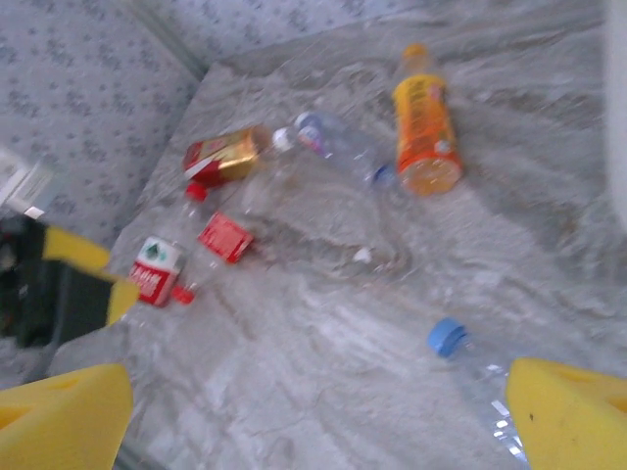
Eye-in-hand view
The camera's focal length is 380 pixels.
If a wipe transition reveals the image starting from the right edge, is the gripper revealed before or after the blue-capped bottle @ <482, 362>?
after
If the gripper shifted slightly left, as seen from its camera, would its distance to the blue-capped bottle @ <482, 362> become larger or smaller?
larger
